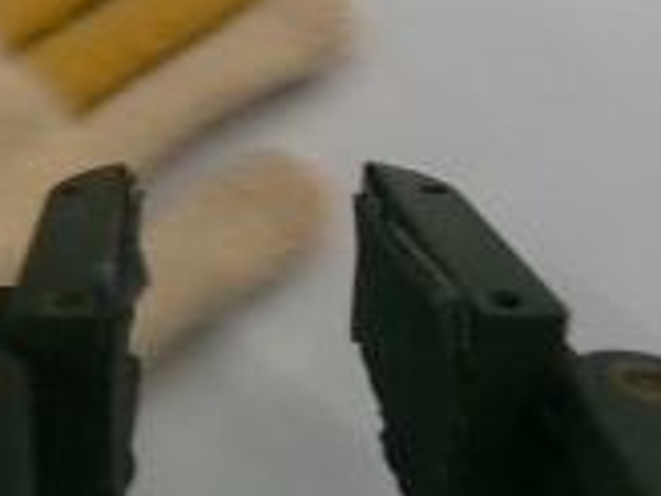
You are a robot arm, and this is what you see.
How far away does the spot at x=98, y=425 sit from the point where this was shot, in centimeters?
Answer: About 7.5 centimeters.
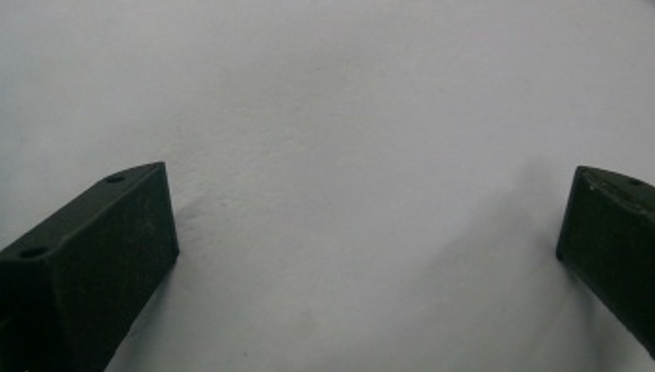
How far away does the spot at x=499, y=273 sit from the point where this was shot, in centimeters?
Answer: About 9.6 centimeters.
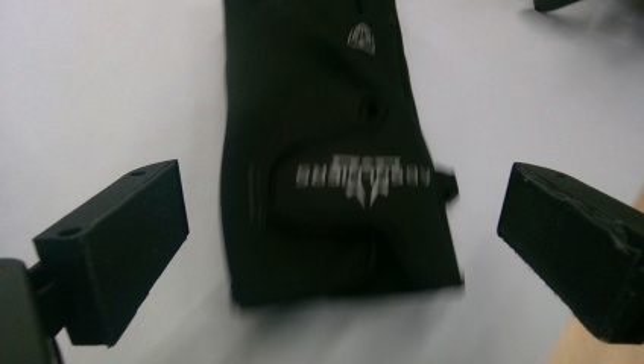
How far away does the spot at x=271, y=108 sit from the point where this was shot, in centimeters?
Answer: About 14.0 centimeters.
